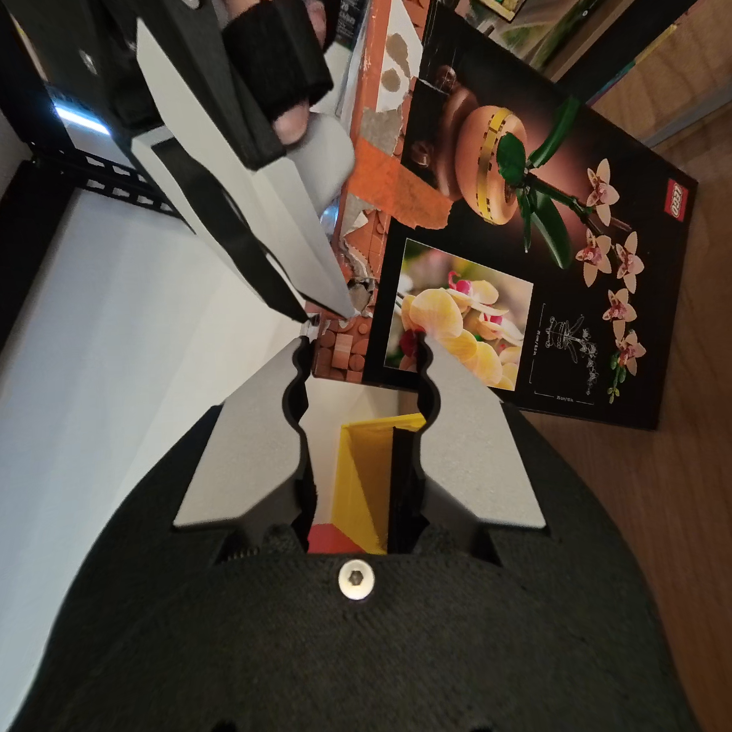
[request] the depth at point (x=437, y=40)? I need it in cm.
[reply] 14.3 centimetres
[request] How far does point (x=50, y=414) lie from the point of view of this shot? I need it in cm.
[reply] 38.5 centimetres
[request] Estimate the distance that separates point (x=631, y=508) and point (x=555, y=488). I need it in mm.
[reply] 245 millimetres
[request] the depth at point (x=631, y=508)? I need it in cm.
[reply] 23.4 centimetres
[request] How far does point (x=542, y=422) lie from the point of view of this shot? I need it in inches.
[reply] 12.3 inches
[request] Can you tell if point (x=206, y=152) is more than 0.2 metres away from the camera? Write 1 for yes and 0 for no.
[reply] 0
